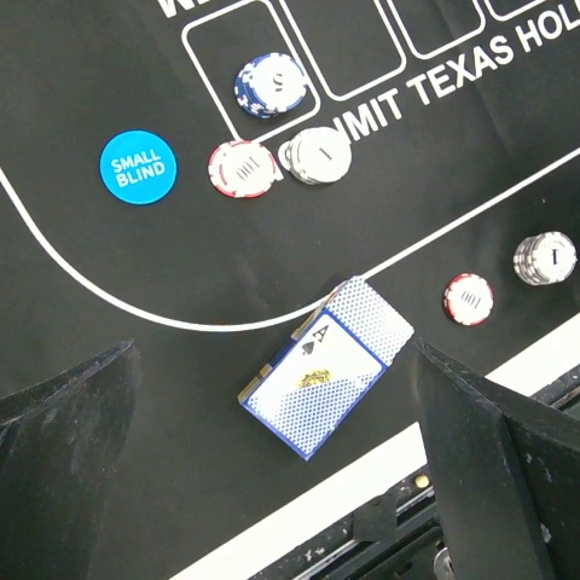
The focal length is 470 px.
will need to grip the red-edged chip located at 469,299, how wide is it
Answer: That'd be about 41 mm.
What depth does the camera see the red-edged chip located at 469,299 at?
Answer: It's 375 mm away.
